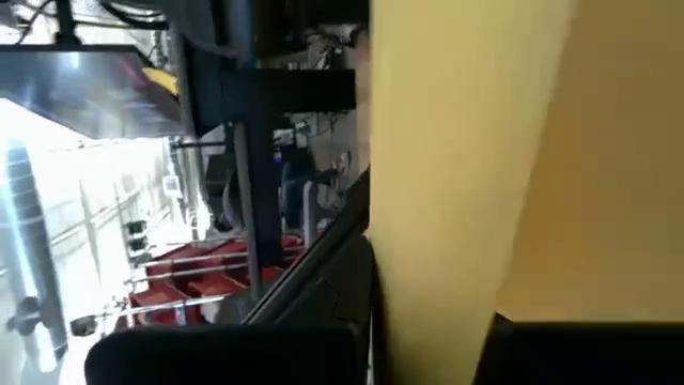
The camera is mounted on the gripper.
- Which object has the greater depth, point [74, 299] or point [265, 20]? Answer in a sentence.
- Between point [74, 299] and point [265, 20], the object deeper in the scene is point [74, 299].
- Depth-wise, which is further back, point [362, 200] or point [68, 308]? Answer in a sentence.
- Measured from the camera, the farther of point [362, 200] and point [68, 308] is point [68, 308].
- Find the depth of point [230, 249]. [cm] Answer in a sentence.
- From the viewpoint of this photo, point [230, 249] is 250.7 cm away.
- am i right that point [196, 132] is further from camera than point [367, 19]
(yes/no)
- yes
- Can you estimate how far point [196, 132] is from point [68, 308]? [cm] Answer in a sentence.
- A straight line from point [68, 308] to point [196, 132] would be 283.5 cm long.
